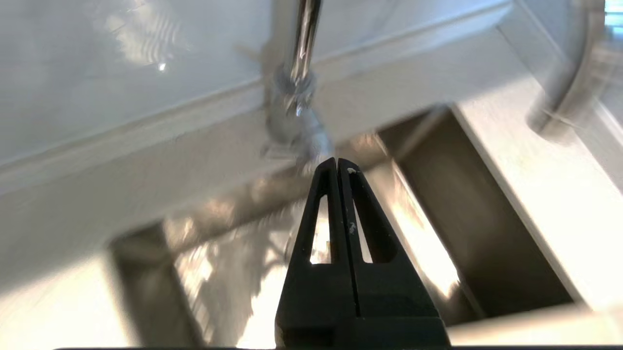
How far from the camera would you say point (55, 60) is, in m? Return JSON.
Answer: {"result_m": 0.239}
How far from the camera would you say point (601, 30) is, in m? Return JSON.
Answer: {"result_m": 0.135}
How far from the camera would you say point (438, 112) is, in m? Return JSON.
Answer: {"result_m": 0.505}
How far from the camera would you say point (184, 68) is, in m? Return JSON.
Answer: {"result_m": 0.308}
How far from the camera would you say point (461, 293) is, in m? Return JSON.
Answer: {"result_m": 0.609}
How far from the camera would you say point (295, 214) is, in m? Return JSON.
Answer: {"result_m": 0.617}
